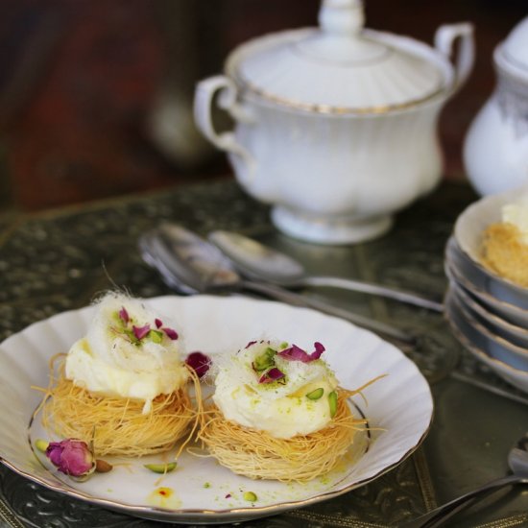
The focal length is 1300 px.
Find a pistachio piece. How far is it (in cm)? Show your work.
Position in the image: (161, 468)
Edges: (144, 467), (176, 466)
Size in the image = sqrt((176 - 144)^2 + (467 - 466)^2) = 32 px
Physical size: about 1.2 cm
Depth = focal length * physical size / size in the image = 1300 * 1.2 / 32 = 48.8 cm
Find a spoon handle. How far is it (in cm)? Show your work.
Position in the image: (326, 309)
Edges: (242, 282), (415, 340)
Size in the image = sqrt((415 - 242)^2 + (340 - 282)^2) = 182 px
Physical size: about 9.0 cm
Depth = focal length * physical size / size in the image = 1300 * 9.0 / 182 = 64.3 cm
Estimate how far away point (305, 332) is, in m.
0.586
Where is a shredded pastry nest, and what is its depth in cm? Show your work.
Position in the image: (280, 450)
Edges: (207, 448), (351, 443)
Size in the image = sqrt((351 - 207)^2 + (448 - 443)^2) = 144 px
Physical size: about 5.5 cm
Depth = focal length * physical size / size in the image = 1300 * 5.5 / 144 = 49.7 cm
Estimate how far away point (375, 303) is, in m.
0.659
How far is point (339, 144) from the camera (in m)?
0.691
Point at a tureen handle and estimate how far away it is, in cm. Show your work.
Position in the image: (226, 105)
Edges: (206, 79), (250, 173)
Size in the image = sqrt((250 - 206)^2 + (173 - 79)^2) = 104 px
Physical size: about 5.6 cm
Depth = focal length * physical size / size in the image = 1300 * 5.6 / 104 = 70.0 cm
